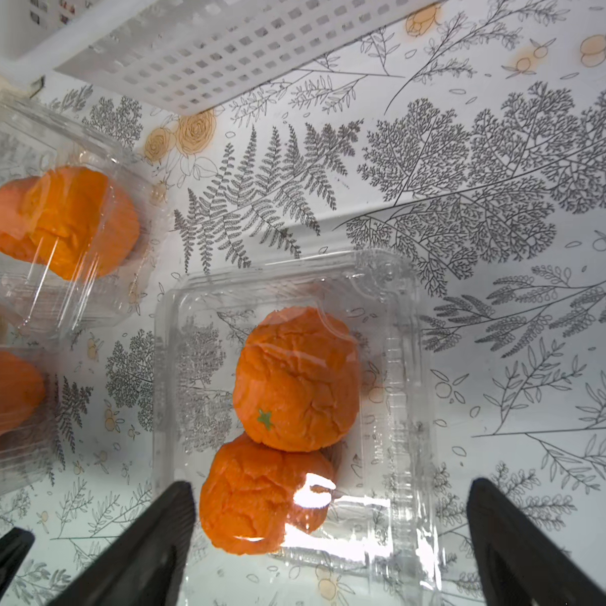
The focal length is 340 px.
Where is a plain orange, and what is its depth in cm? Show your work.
Location: (256, 498)
Opposite edges: (203, 485), (326, 514)
Size in the image = √((326 - 203)² + (514 - 485)²) = 126 px
True size ≈ 6.2 cm
Depth = focal length × true size / size in the image = 340 × 6.2 / 126 = 16.7 cm
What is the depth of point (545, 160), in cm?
17.4
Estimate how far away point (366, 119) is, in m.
0.215
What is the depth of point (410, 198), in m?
0.199
